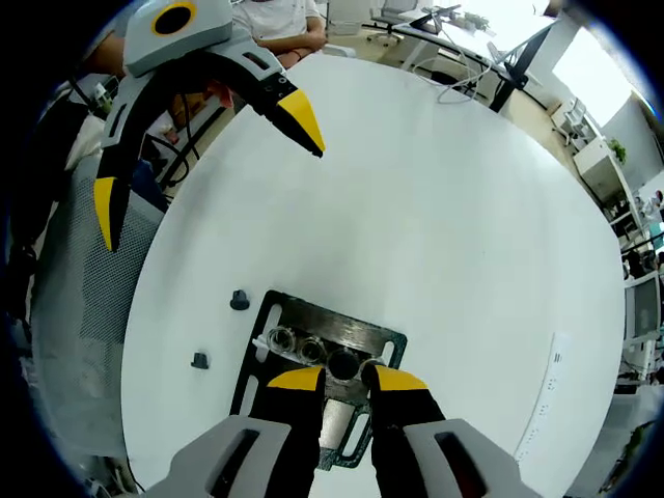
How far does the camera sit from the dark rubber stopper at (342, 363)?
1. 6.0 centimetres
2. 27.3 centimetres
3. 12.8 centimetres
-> 3.
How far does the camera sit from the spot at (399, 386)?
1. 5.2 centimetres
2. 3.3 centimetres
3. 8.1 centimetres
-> 3.
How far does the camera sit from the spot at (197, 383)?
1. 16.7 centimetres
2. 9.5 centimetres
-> 1.
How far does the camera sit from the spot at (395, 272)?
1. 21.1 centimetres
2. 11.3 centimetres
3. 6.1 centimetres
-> 1.
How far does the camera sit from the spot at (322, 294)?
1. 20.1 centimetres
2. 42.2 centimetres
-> 1.
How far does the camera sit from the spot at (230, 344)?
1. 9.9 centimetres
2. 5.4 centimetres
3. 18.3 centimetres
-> 3.
